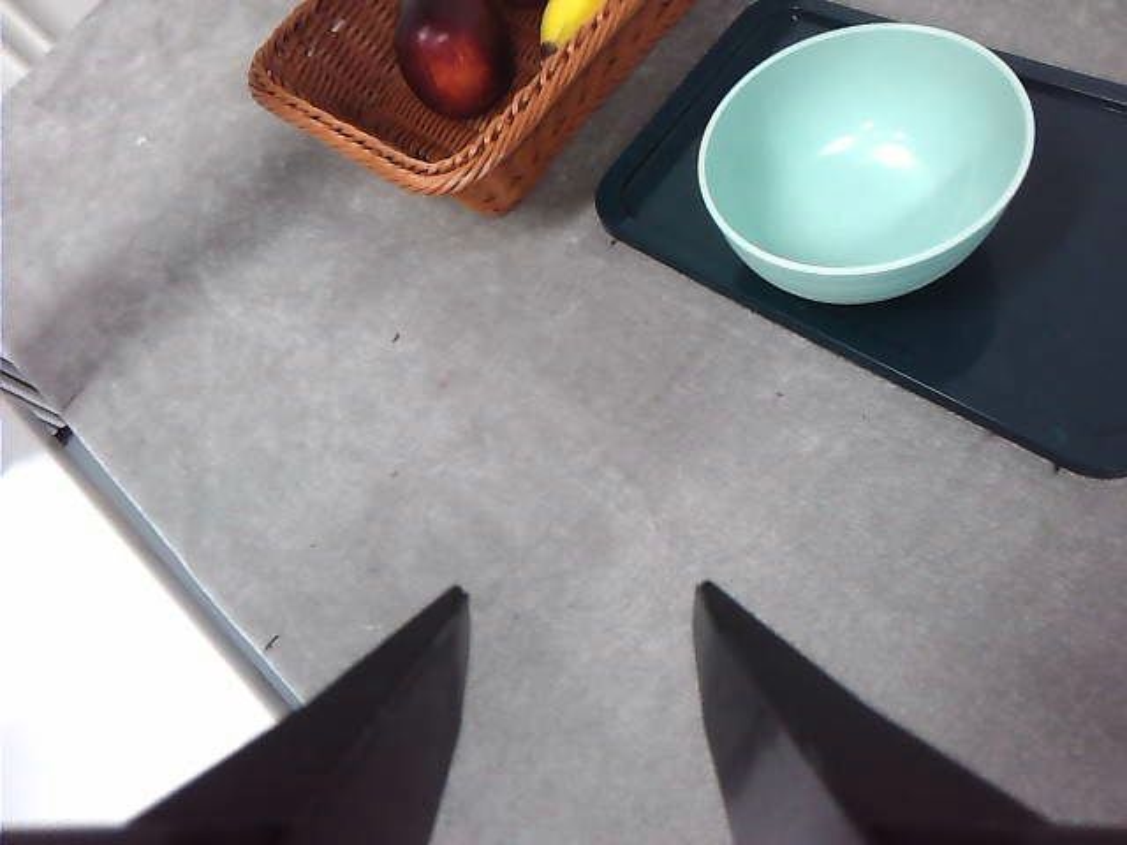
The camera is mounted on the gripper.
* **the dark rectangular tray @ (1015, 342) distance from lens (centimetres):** 30.9
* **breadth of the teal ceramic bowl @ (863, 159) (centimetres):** 11.9
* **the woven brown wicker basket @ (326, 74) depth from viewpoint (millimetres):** 477
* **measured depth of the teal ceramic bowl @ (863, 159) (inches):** 14.2
